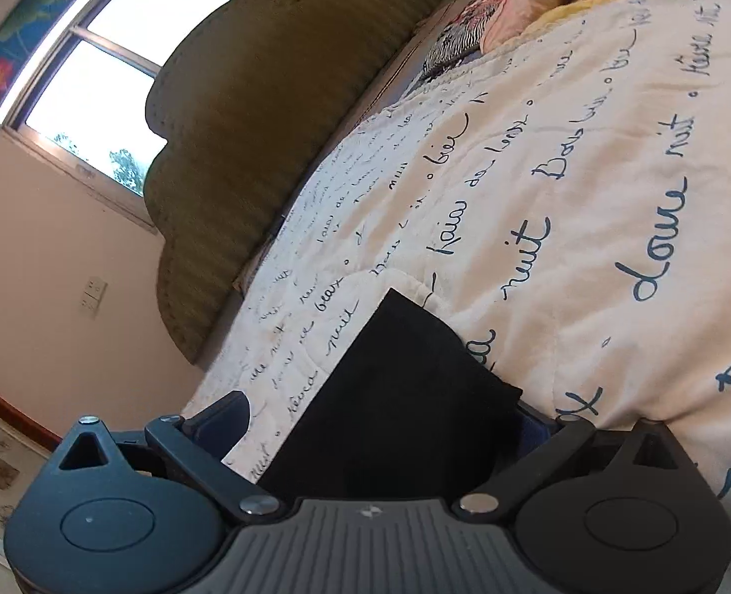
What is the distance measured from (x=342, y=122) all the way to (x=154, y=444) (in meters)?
1.557

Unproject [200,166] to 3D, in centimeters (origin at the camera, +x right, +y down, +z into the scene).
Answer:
(-63.9, -50.5, 128.6)

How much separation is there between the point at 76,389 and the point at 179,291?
71.3 cm

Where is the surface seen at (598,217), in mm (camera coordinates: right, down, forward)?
(92, -33, 126)

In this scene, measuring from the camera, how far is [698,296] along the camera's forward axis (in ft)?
0.251

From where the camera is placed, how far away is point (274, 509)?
0.053 m

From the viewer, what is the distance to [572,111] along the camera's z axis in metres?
0.169

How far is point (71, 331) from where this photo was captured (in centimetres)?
123.5

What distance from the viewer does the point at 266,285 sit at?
59.7 centimetres

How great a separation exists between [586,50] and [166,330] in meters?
1.571

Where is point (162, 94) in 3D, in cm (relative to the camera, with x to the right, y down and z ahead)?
(-81.2, -80.9, 117.0)

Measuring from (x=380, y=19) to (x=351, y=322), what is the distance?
1.728m

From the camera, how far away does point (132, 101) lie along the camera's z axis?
1.212 metres

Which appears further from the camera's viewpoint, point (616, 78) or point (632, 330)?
point (616, 78)

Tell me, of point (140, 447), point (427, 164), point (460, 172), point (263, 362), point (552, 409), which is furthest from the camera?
point (263, 362)

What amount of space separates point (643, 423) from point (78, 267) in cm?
171.2

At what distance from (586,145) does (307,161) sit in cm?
139.6

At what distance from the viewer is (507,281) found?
0.158 metres

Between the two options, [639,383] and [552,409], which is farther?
[552,409]

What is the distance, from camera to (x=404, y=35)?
1.438 meters

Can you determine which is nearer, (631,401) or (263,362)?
(631,401)

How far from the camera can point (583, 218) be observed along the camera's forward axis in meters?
0.133

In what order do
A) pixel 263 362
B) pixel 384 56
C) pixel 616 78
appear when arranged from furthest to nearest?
pixel 384 56 > pixel 263 362 > pixel 616 78
